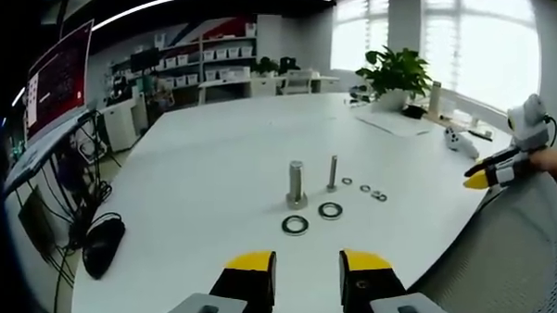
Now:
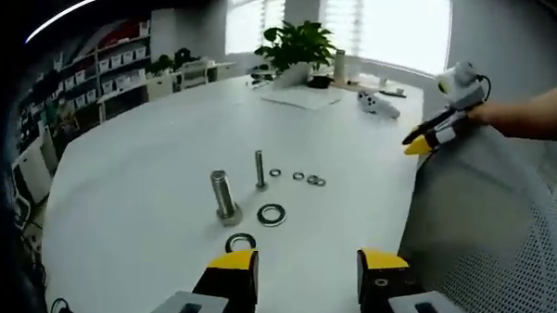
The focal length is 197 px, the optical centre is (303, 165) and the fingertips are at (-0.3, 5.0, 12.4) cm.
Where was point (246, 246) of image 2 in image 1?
[299, 227]
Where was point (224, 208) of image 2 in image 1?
[294, 193]
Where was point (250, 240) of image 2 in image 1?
[304, 223]
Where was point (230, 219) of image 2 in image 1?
[295, 203]
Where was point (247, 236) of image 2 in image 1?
[304, 220]
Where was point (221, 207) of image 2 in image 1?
[292, 191]
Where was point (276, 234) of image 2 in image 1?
[329, 227]
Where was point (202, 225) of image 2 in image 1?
[269, 202]
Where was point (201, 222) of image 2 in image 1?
[269, 200]
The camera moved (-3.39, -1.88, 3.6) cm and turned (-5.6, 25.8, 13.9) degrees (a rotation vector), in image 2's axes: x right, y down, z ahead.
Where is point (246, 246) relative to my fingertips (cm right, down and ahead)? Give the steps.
In image 1: (299, 227)
Lens distortion: too large to triangulate
Depth ≈ 19.4 cm
Right of the camera ≈ -6.2 cm
Down from the camera ≈ 8.9 cm
From the fingertips = (right, down, depth) - fingertips = (-6.2, 8.9, 19.4) - (-0.3, 5.0, 12.4) = (-5.9, 3.9, 7.0) cm
Is that point where the fingertips would close? no
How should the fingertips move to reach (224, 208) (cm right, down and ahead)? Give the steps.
In image 1: (294, 193)
Lens distortion: too large to triangulate
Depth ≈ 20.8 cm
Right of the camera ≈ -9.1 cm
Down from the camera ≈ 5.0 cm
From the fingertips = (right, down, depth) - fingertips = (-9.1, 5.0, 20.8) - (-0.3, 5.0, 12.4) = (-8.8, 0.0, 8.4) cm
Is that point where the fingertips would close? no
